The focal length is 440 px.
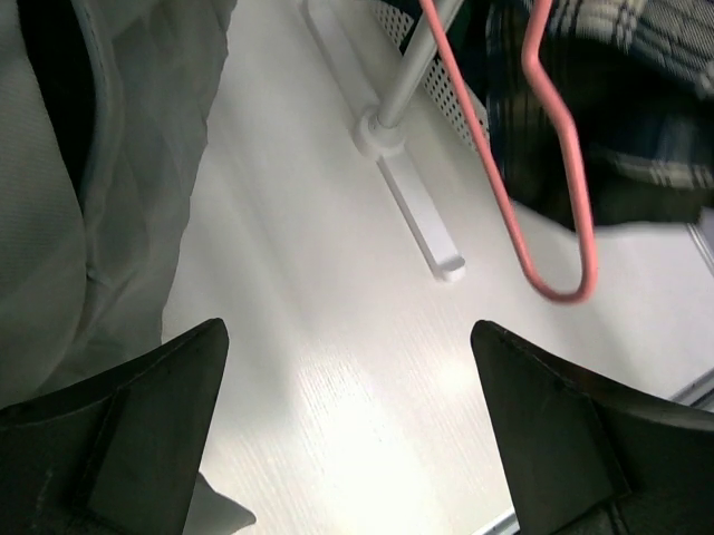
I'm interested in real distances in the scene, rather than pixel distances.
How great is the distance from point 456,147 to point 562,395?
48.0 cm

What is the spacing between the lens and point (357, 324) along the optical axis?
0.460m

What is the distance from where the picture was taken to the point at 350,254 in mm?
473

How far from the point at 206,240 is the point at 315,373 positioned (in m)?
0.175

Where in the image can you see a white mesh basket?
(430, 84)

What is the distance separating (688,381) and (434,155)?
16.73 inches

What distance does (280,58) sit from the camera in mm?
499

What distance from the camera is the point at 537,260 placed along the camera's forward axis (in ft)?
1.710

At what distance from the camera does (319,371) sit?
44.2 cm

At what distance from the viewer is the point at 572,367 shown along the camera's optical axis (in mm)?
97

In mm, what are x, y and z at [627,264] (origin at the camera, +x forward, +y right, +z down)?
(550, 343, -9)

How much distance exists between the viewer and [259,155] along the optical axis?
1.550 ft

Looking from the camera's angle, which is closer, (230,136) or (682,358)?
(230,136)

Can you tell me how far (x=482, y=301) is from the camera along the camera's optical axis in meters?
0.496

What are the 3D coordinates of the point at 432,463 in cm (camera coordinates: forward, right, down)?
(44.9, 7.6, 19.9)

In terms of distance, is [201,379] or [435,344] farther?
[435,344]

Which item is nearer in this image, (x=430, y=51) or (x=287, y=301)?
(x=430, y=51)

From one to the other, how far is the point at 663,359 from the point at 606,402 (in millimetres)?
574

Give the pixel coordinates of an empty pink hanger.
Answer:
[576, 167]
